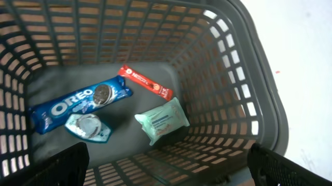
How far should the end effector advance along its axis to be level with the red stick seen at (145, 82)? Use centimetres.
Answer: 34.4 centimetres ahead.
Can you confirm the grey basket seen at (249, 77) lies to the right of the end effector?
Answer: Yes
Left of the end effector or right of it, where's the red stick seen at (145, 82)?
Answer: I'm going with left.
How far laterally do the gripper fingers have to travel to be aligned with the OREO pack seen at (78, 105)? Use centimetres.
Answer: Best guess: 18.8 centimetres left.
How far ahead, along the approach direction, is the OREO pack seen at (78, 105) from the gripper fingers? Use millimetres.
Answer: 235 millimetres in the pointing direction.
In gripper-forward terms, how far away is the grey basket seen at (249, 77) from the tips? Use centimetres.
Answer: Around 21.8 centimetres forward.
